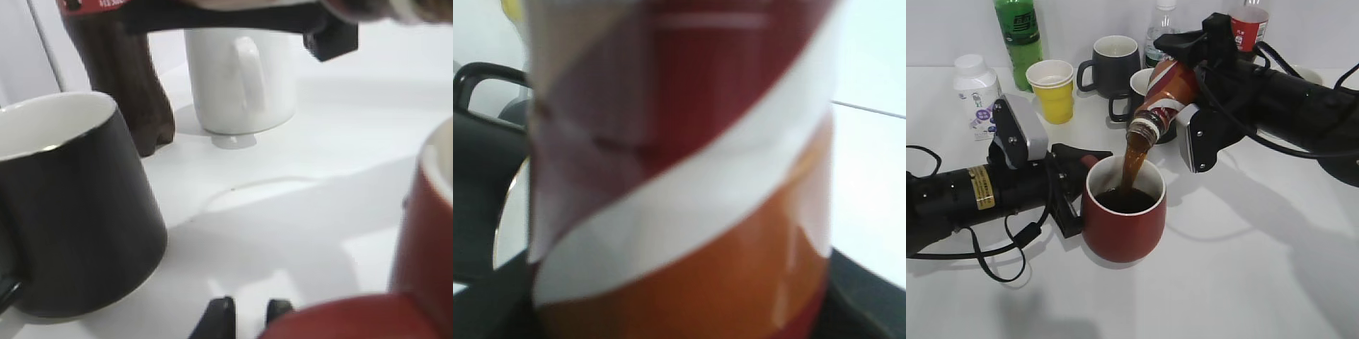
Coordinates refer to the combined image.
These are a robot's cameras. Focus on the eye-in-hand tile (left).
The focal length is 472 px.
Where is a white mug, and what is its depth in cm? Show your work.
Pixel: (238, 78)
Edges: (191, 83), (294, 76)
Span in pixels = √((294 − 191)² + (83 − 76)²) = 103 px
Real span ≈ 8.4 cm
Distance = focal length × real span / span in pixels = 472 × 8.4 / 103 = 38.5 cm
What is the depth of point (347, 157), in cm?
32.7
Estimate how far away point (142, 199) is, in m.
0.240
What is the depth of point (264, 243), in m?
0.258
